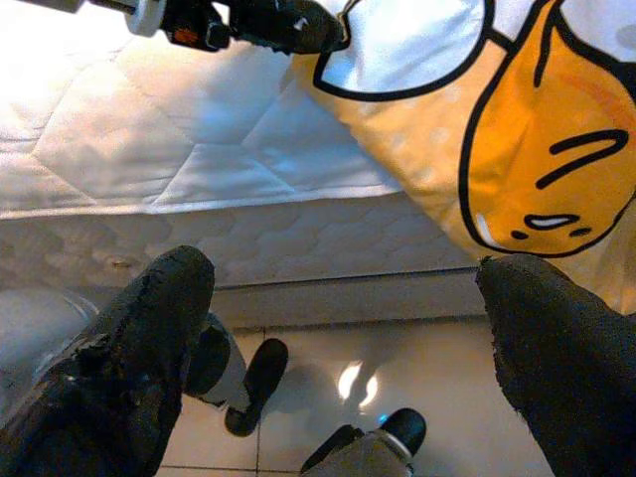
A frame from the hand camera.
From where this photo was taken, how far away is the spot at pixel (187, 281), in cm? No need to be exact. About 9 centimetres.
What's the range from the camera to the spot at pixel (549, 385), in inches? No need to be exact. Roughly 3 inches from the viewpoint.
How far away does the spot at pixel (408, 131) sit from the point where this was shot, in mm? Roughly 262 millimetres from the viewpoint.
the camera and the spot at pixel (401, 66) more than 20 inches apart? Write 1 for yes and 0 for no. 0
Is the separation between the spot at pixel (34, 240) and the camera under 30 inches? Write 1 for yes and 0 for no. 1
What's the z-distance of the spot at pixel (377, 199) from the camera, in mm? It's 337 millimetres away.
